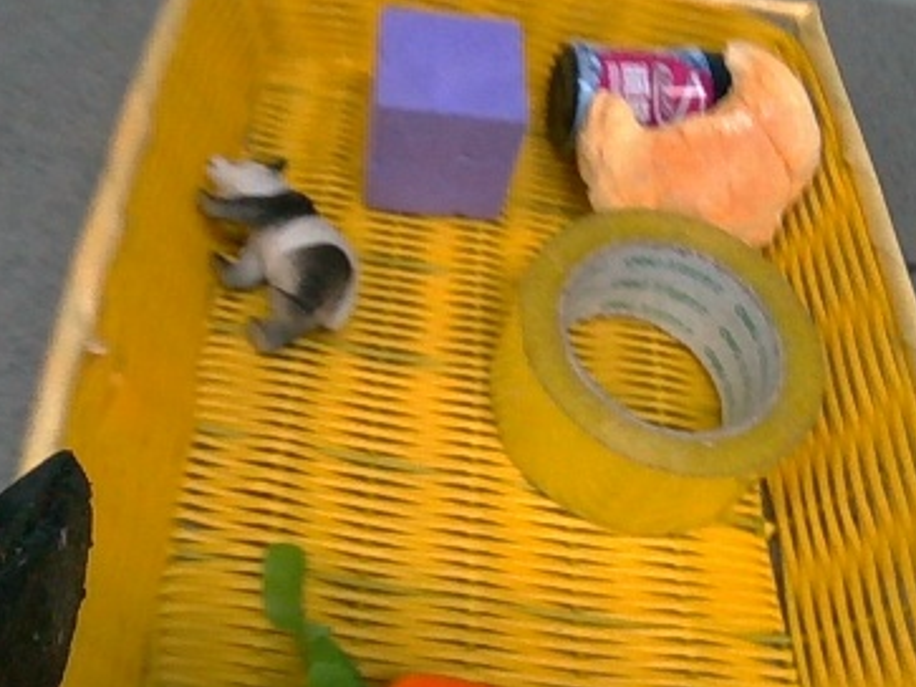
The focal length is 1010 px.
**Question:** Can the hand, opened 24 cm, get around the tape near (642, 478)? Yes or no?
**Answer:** Yes.

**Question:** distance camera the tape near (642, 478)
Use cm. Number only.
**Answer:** 32.4

